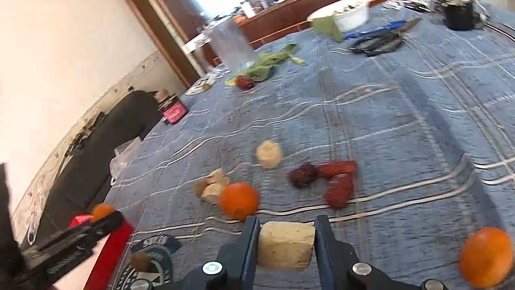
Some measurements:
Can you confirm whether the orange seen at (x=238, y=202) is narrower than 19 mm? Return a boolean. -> false
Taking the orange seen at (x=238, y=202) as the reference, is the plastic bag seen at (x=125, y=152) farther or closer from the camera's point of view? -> farther
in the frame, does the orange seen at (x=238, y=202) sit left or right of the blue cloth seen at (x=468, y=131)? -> left
